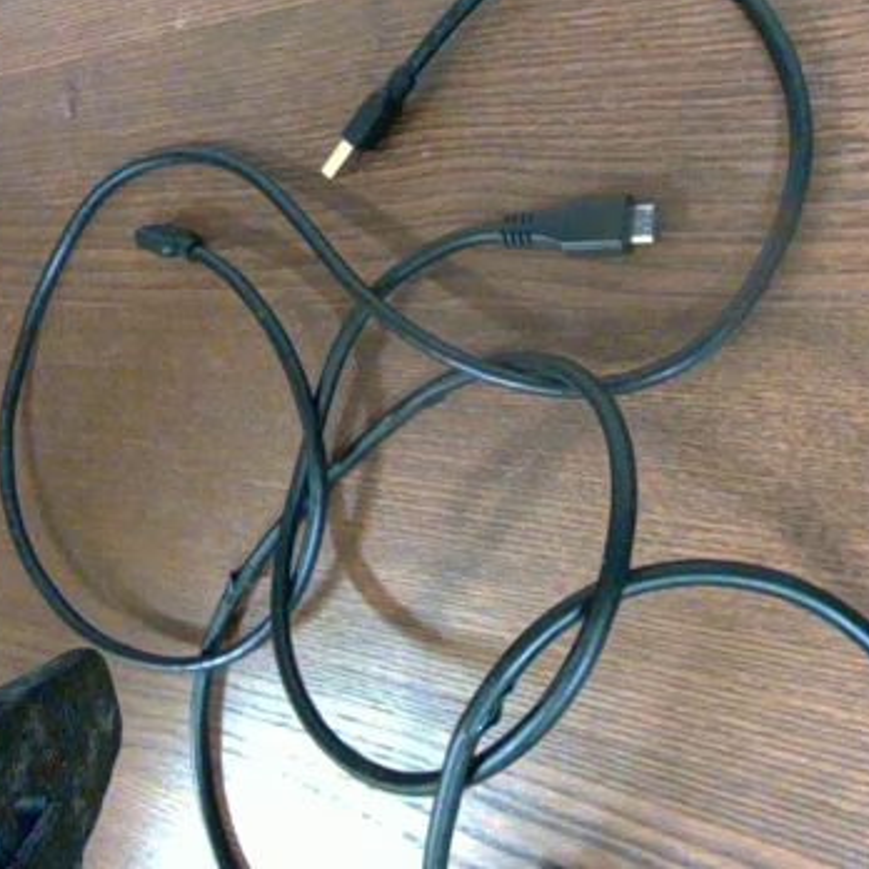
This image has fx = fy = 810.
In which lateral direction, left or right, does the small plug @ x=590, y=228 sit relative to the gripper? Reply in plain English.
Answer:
Horizontally, the small plug @ x=590, y=228 is offset from the gripper to the right.
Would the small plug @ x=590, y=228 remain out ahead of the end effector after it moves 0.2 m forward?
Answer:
no
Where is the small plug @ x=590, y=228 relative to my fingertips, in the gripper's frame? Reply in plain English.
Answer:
In the gripper frame, the offset from the fingertips to the small plug @ x=590, y=228 is 0.019 m to the right, 0.027 m up and 0.144 m forward.
